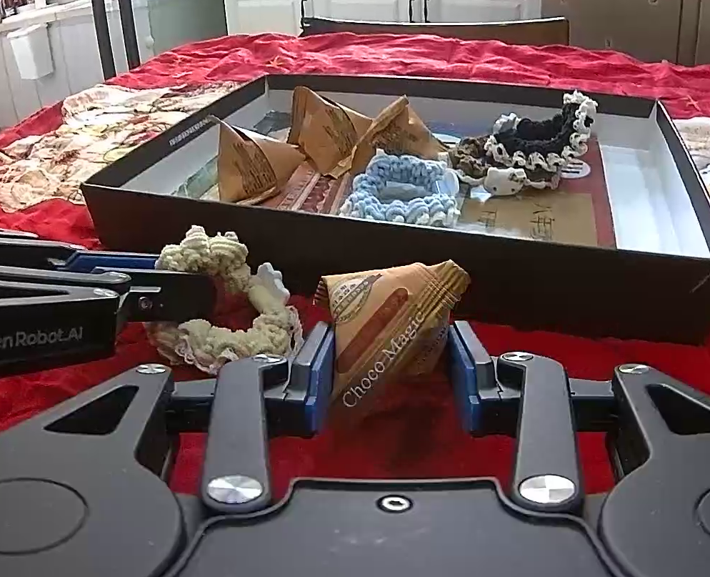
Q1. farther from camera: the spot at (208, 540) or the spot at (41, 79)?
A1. the spot at (41, 79)

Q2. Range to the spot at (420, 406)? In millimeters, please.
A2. ~183 millimetres

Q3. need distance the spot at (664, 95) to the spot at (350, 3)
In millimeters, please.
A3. ~1669 millimetres

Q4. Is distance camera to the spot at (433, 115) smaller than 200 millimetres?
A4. no

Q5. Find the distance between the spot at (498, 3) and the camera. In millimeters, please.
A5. ~1585 millimetres

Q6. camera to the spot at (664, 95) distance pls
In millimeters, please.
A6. ~429 millimetres

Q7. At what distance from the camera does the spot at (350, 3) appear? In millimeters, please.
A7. ~1805 millimetres

